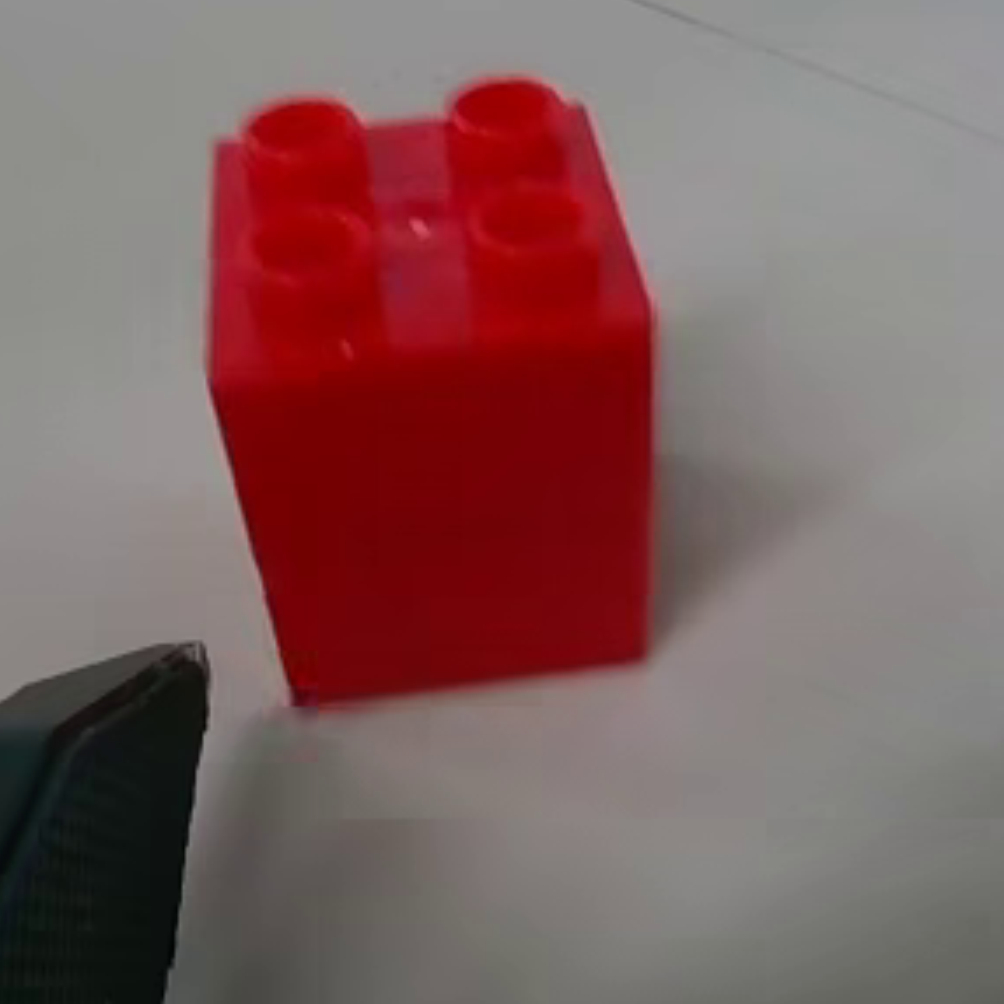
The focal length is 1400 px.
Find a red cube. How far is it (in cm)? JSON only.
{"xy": [432, 393], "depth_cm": 9.2}
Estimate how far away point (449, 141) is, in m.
0.103
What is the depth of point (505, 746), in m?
0.109
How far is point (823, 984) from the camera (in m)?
0.093
